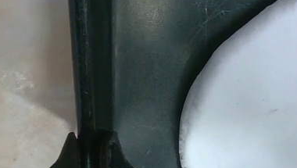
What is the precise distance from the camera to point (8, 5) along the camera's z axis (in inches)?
4.76

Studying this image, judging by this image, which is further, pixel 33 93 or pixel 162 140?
pixel 162 140

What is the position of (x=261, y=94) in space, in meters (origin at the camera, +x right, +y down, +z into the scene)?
(0.046, 0.004, 0.150)

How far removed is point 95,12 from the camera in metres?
0.129

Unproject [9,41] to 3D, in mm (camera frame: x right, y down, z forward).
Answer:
(-55, -17, 127)

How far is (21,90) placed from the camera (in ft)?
0.453

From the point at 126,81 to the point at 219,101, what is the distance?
4.0 centimetres

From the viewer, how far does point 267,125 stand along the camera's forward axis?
0.159 meters

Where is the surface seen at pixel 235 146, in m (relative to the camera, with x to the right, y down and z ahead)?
(0.039, 0.029, 0.163)

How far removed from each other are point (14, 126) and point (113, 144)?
48 millimetres

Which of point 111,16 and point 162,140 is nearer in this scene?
point 111,16

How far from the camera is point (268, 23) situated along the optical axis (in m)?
0.136

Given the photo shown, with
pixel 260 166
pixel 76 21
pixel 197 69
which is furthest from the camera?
pixel 260 166

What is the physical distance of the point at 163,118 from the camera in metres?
0.157

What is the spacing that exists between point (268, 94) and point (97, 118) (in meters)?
0.073

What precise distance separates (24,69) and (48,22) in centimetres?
2.3

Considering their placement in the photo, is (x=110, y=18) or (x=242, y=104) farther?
(x=242, y=104)

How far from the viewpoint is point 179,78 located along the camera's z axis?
148 millimetres

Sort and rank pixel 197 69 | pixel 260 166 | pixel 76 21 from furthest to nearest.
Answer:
pixel 260 166, pixel 197 69, pixel 76 21

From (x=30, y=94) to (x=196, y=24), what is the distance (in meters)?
0.074

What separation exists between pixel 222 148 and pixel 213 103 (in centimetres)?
2.6

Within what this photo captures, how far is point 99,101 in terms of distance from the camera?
146mm

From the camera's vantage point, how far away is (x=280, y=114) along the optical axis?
15.6 centimetres
